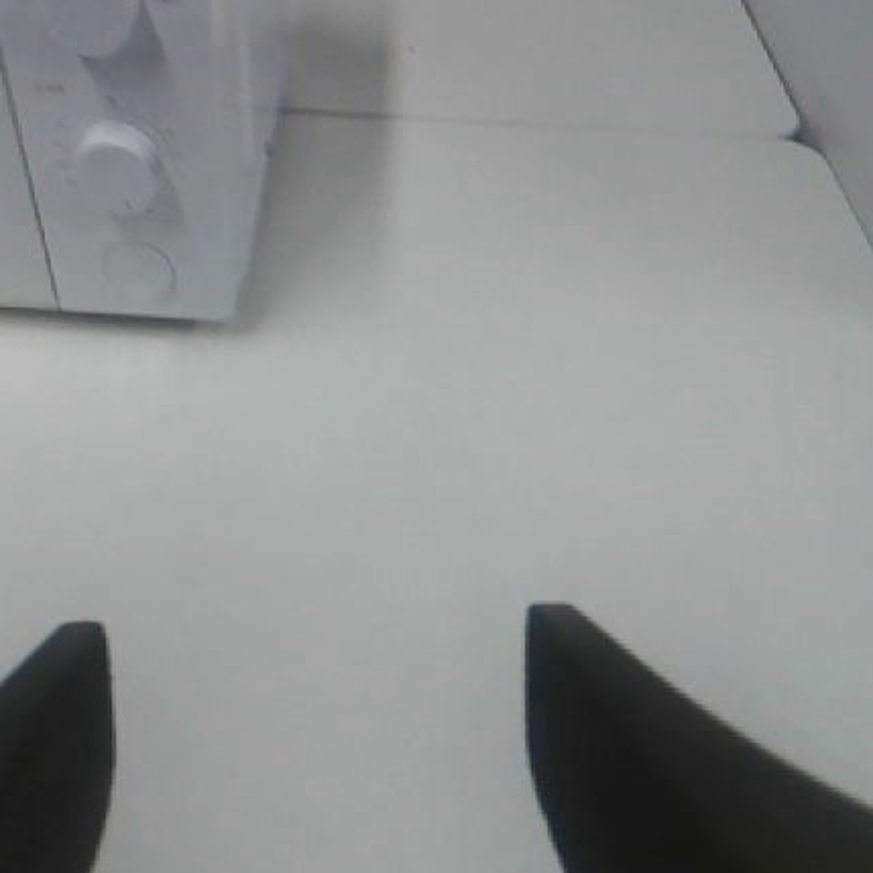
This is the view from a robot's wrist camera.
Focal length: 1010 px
As far as I can tell, the round button seen at (90, 1) is 39.5 cm from the camera.
Centering the claw on the microwave seen at (5, 137) means moving it 12.7 cm to the left and 2.6 cm up.
To line the gripper up with the round button seen at (90, 1) in its own frame, it must move 8.1 cm up.
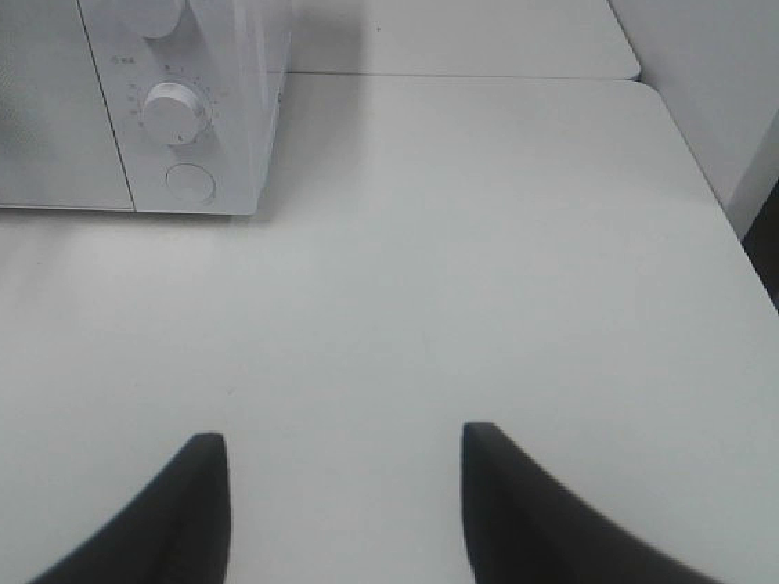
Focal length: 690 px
As far as I can tell, the round button seen at (190, 181) is 49.8 cm from the camera.
Centering the claw on the microwave seen at (107, 98) means moving it 14.1 cm to the left and 3.0 cm up.
To line the gripper up with the dial seen at (150, 11) in its own frame, it must move 8.1 cm up.
